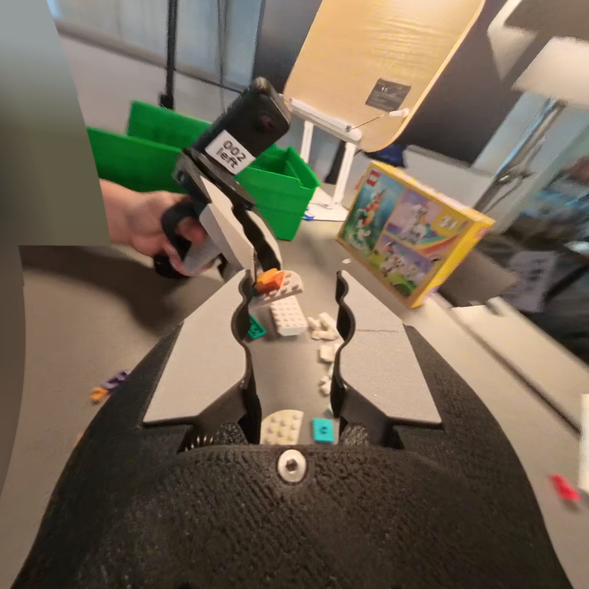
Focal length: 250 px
Is the point at (355,307) nearer the camera than the point at (139,34), or is it the reverse? point at (355,307)
Pick the nearer of the point at (396,262) and the point at (259,249). point at (259,249)
Now determine: the point at (262,7) or the point at (454,310), which is farther from the camera? point at (262,7)
Report the depth value at the point at (365,250). Report lengths in millimetres. 420
